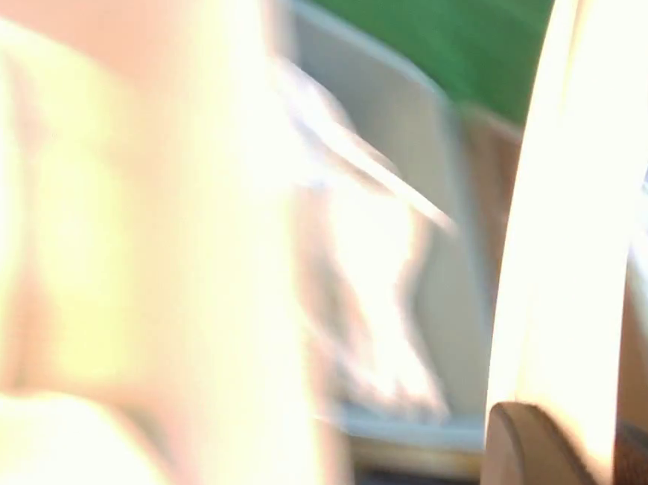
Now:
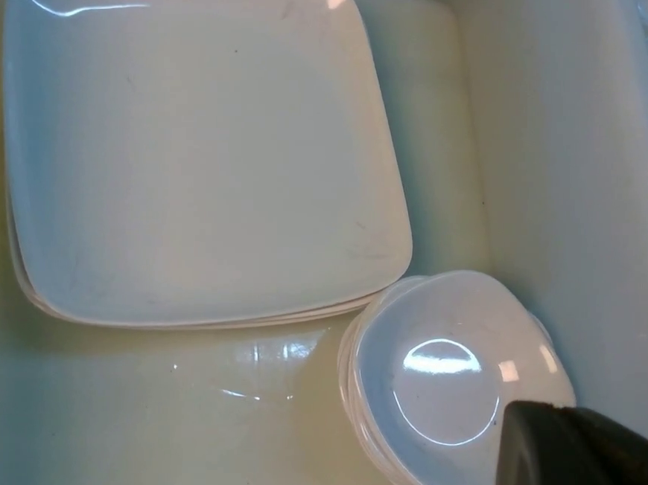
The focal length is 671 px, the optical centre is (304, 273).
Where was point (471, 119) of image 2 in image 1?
[132, 211]
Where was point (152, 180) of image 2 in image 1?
out of view
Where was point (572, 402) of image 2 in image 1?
out of view
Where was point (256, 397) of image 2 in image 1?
out of view
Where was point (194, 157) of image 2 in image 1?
out of view
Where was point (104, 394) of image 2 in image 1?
out of view
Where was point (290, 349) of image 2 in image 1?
out of view
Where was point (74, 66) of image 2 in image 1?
out of view
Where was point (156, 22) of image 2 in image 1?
out of view
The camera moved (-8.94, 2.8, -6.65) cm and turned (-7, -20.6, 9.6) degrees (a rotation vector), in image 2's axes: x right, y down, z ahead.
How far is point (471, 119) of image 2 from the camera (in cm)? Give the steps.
Match in image 1: (132, 211)
Lens distortion: small
With the camera's turn undone = (132, 211) rotated by (7, 20.6, -9.6) degrees = (361, 139)
Shift in x = 361 - 471 = -110 px
Pixels from centre = 361 - 304 = 57 px
Depth = (focal length · move right - pixels from centre · move ahead) / shift = (671 · (-8.94) - 57 · (-6.65)) / (-110) = (-5998.74 - (-379.05)) / (-110) = -5619.69 / (-110) = 51.1 cm
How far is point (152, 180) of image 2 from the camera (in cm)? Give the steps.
Match in image 1: out of view, so can't triangulate
Depth by eye ≈ 41.9 cm
